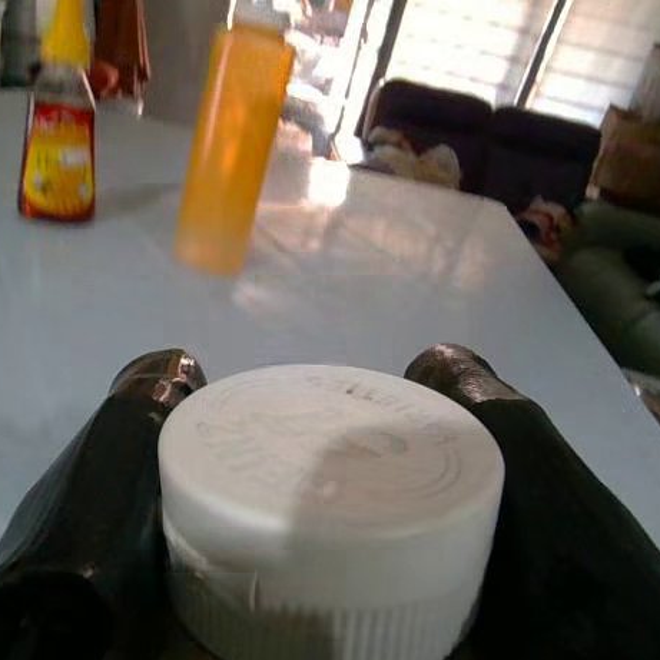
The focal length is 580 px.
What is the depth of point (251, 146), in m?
0.379
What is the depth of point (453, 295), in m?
0.484
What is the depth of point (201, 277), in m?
0.403
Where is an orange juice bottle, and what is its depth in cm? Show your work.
Pixel: (252, 56)
Edge pixels: (196, 127), (271, 145)
Size in pixels = √((271 − 196)² + (145 − 127)²) = 77 px
Physical size ≈ 5.1 cm
Depth = focal length × physical size / size in pixels = 580 × 5.1 / 77 = 38.4 cm
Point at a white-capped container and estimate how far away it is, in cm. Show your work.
Pixel: (332, 493)
Edge pixels: (165, 526), (493, 526)
Size in pixels = 493 − 165 = 328 px
Physical size ≈ 3.3 cm
Depth = focal length × physical size / size in pixels = 580 × 3.3 / 328 = 5.8 cm
